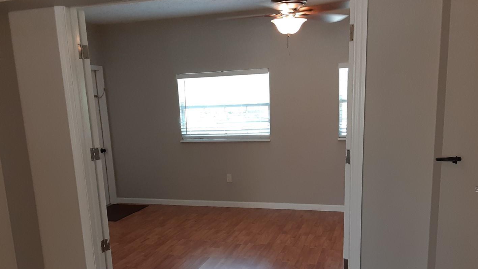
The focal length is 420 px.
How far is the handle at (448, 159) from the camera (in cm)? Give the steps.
Edge pixels: (435, 160), (461, 158)
Real size ≈ 12.2 cm
Size in pixels = √((461 - 435)² + (160 - 158)²) = 26 px
Depth = focal length × real size / size in pixels = 420 × 12.2 / 26 = 197.1 cm
